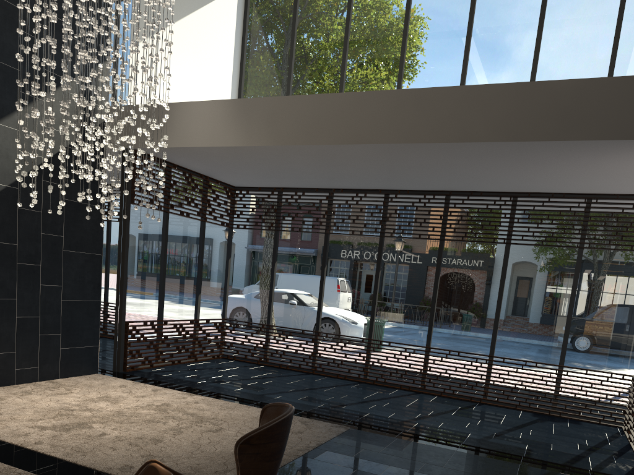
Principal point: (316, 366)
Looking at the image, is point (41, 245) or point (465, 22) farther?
point (465, 22)

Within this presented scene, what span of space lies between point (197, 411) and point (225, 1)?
631 centimetres

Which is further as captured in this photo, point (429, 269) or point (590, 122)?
point (429, 269)

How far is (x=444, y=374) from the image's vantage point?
7.51 m

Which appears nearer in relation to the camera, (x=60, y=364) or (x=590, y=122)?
(x=590, y=122)

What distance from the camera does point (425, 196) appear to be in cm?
731

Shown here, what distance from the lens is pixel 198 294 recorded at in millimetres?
8199

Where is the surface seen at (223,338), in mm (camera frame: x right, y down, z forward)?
(-1569, -462, 8929)

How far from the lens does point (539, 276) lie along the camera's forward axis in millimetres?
6880

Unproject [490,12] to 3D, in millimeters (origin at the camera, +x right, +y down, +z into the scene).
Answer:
(2214, -4520, 6830)

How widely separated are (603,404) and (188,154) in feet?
19.8

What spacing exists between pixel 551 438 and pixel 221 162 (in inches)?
203

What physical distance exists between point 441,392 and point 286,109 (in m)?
4.13

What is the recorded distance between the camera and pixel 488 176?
242 inches

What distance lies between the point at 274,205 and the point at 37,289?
12.6 feet

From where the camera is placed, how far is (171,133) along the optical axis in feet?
20.5

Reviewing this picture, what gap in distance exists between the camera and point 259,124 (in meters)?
5.77

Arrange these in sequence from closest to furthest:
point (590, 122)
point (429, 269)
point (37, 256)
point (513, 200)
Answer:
point (590, 122) → point (37, 256) → point (513, 200) → point (429, 269)

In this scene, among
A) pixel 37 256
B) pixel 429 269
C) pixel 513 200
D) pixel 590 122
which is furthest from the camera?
pixel 429 269

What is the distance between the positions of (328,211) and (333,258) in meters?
0.69

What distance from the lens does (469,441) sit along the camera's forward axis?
17.3ft

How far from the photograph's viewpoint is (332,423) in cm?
539

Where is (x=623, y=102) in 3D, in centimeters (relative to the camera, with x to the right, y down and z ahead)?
(251, -215, 437)
